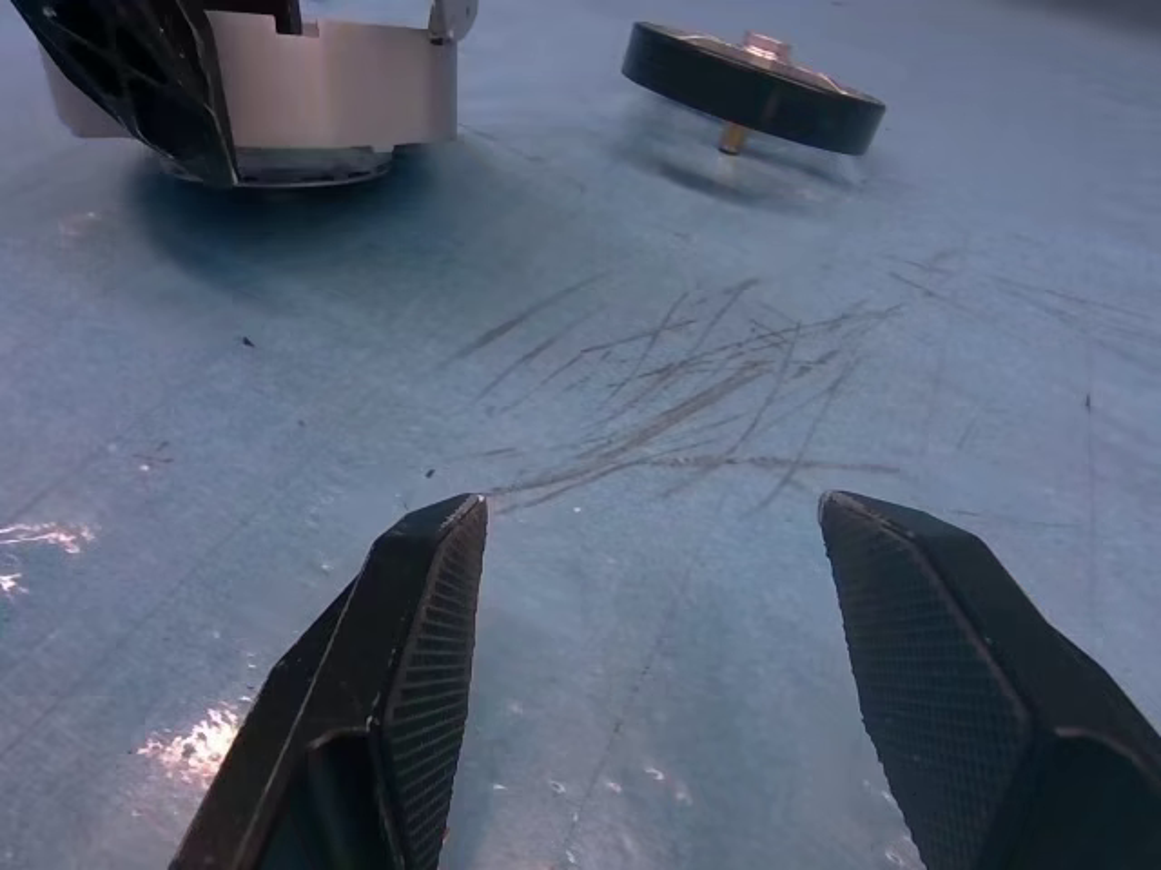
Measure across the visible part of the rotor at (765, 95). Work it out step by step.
Actual size ≈ 7.8 cm
Edge pixels: (634, 82), (883, 108)
Size in pixels = √((883 - 634)² + (108 - 82)²) = 250 px
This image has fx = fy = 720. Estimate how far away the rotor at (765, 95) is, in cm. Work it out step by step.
Depth = focal length · actual size / size in pixels = 720 · 7.8 / 250 = 22.5 cm
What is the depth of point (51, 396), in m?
0.142
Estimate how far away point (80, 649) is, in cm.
11.1
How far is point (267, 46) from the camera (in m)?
0.152
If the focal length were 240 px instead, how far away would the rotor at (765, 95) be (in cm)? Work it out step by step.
Depth = focal length · actual size / size in pixels = 240 · 7.8 / 250 = 7.5 cm
